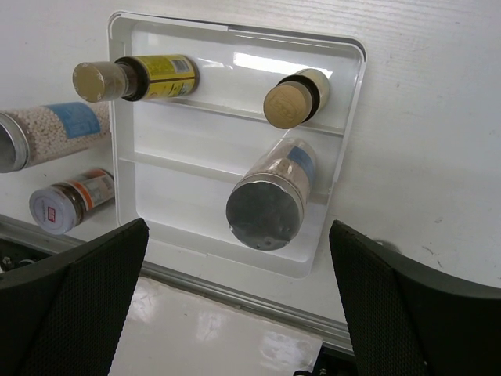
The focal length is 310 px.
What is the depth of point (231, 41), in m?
0.329
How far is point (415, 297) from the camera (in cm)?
7.2
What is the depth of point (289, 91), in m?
0.187
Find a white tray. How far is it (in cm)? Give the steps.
Position in the image: (183, 150)
Edges: (213, 254), (239, 26)
Span in the image = √((239 - 213)² + (254 - 26)²) = 229 px
Real span ≈ 26.8 cm
Distance = focal length × real span / span in the image = 310 × 26.8 / 229 = 36.3 cm
